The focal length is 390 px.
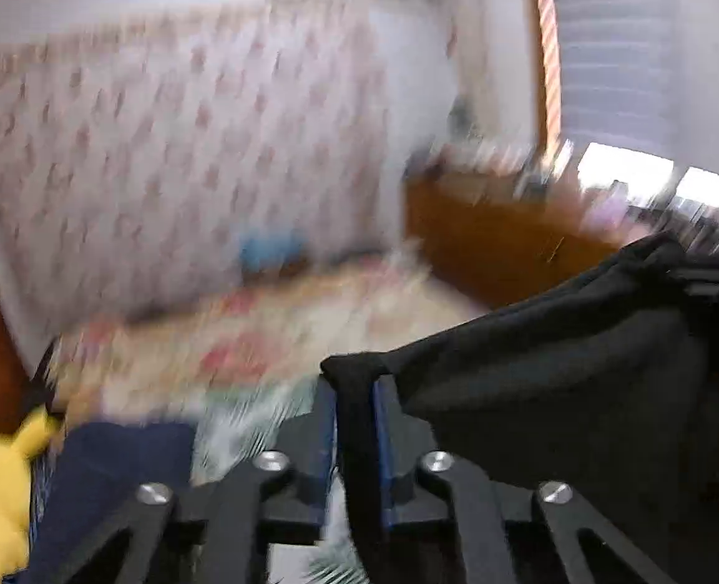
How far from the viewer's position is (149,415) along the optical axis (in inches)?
33.28

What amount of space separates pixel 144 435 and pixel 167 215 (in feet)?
5.494

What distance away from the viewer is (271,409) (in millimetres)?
721

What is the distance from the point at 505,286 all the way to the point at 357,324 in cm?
88.5

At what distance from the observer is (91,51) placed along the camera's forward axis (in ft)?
4.010

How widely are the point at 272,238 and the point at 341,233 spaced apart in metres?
0.408

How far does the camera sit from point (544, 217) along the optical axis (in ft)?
4.852

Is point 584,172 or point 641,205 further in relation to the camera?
point 584,172

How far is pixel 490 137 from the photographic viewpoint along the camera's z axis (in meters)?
1.998

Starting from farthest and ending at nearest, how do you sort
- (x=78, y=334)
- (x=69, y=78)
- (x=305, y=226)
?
(x=305, y=226), (x=69, y=78), (x=78, y=334)

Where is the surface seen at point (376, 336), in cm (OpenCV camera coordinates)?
(5.3, 13.7, 117.7)

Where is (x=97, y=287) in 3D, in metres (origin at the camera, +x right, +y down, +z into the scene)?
(-1.362, -0.020, 1.662)

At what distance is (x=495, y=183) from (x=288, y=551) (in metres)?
1.749

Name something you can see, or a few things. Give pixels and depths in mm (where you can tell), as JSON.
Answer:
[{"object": "slatted blind", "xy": [671, 60]}, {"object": "black garment", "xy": [577, 384]}, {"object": "dark blue cushion", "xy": [103, 472], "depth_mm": 287}, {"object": "bed", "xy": [296, 328], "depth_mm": 1236}]

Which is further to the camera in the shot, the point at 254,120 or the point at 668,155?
the point at 254,120

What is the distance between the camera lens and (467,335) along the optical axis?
204 mm

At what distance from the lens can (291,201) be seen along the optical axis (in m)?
2.029

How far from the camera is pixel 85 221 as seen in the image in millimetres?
1522
